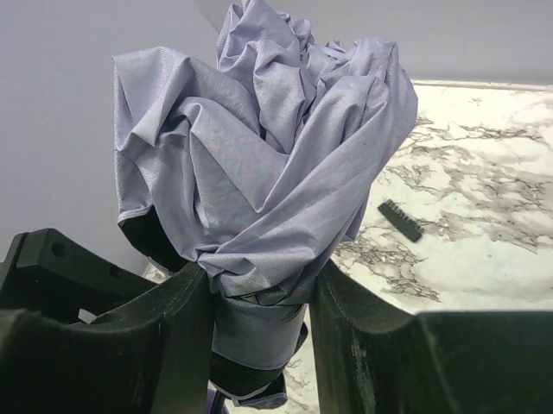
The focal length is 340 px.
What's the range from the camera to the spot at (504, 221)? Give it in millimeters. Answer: about 421 mm
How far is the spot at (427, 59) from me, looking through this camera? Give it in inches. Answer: about 21.5 in
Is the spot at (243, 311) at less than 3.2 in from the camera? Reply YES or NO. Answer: NO
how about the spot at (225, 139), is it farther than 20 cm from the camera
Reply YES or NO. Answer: NO
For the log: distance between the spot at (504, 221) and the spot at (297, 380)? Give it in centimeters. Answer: about 34.4 cm
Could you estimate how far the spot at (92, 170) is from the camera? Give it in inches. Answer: about 25.9 in
